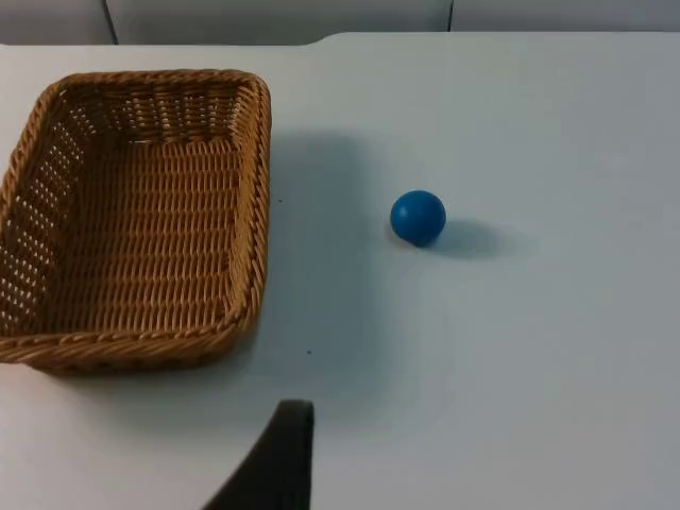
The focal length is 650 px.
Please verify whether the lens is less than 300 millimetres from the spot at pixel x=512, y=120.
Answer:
No
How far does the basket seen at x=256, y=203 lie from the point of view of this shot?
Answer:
466 millimetres
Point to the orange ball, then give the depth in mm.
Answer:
I don't see an orange ball.
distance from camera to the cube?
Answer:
I don't see the cube anywhere in the frame.
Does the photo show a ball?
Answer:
Yes
